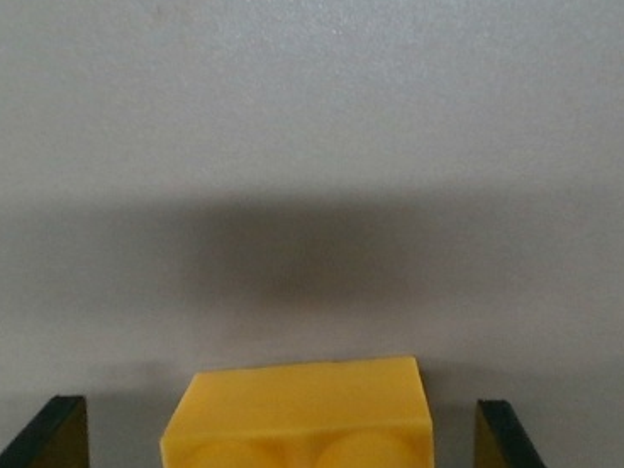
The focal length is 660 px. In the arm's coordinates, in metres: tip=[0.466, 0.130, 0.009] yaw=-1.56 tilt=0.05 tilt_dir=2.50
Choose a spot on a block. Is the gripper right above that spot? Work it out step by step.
Block: pixel (295, 462)
Where the gripper would land: (284, 413)
Error right in the picture ≈ 0.004 m
Error up in the picture ≈ -0.001 m
Picture right, in the arm's axes = (cos(yaw), sin(yaw)) = (cos(-1.56), sin(-1.56)) = (0.011, -1.000)
Picture up, in the arm's axes = (-sin(yaw), cos(yaw)) = (1.000, 0.011)
Move = error right * picture right + error up * picture up = 0.004 * (0.011, -1.000) + (-0.001) * (1.000, 0.011) = (-0.001, -0.004) m
Goal = tip + move = (0.466, 0.130) + (-0.001, -0.004) = (0.465, 0.126) m
Distance to move = sqrt((-0.001)^2 + (-0.004)^2) = 0.004 m
Lined up (within 0.02 m)? 0.004 < 0.02, so yes
